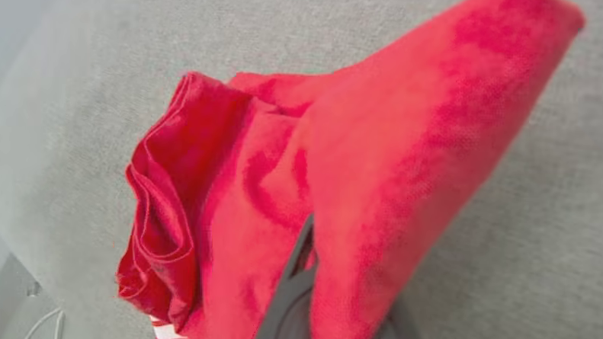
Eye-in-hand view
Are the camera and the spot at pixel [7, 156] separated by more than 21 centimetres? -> yes
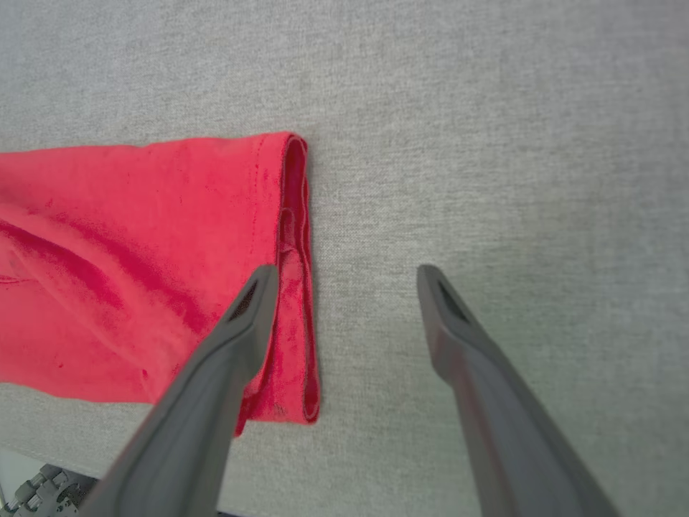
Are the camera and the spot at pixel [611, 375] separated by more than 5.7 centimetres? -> yes
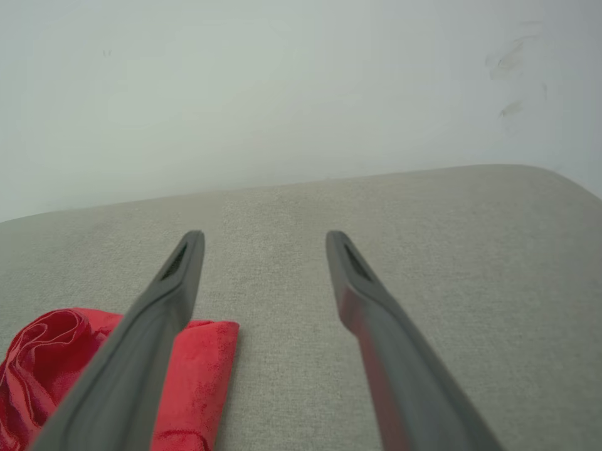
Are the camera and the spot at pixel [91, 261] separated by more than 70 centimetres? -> no
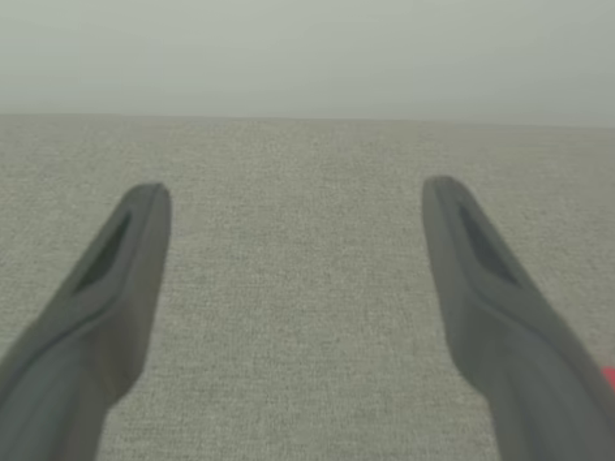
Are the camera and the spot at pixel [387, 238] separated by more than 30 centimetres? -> yes
